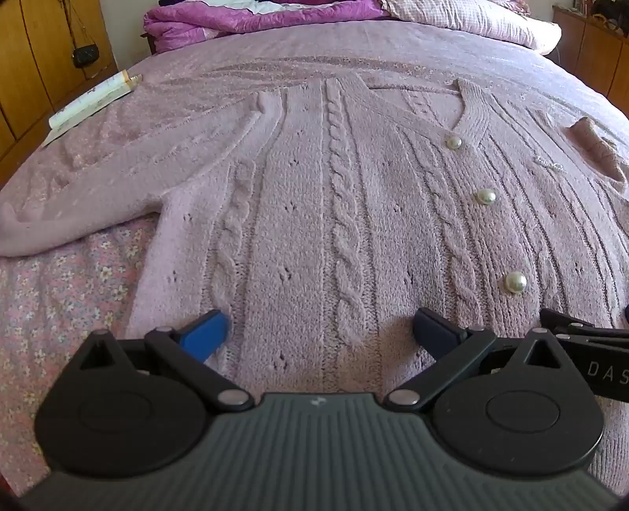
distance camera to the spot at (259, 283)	15.2 cm
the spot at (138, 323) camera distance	13.1 cm
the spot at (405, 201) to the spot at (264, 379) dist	13.9 cm
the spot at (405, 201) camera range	18.9 cm
